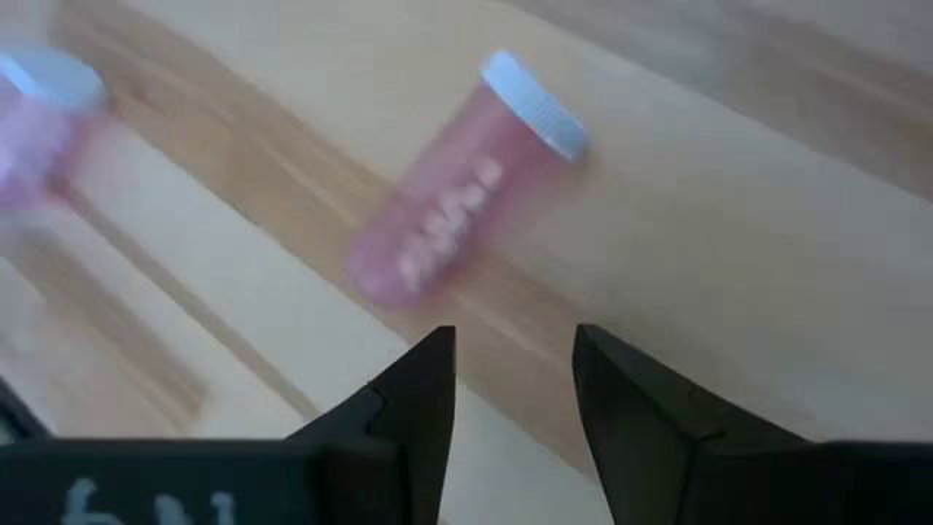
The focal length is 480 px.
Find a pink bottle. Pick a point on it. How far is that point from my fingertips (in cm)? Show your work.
Where the fingertips would meet: at (518, 346), depth ~ 10.9 cm
Pink bottle: at (513, 137), depth ~ 11.2 cm
Forward = object depth - fingertip depth = 11.2 - 10.9 = 0.3 cm
Right of the fingertips ~ -0.1 cm
Down from the fingertips ~ -4.9 cm
Distance = sqrt(forward**2 + right**2 + down**2) = sqrt(0.3**2 + (-0.1)**2 + (-4.9)**2) = 4.9 cm
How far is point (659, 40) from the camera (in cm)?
10.3
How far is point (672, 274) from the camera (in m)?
0.107
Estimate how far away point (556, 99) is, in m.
0.111
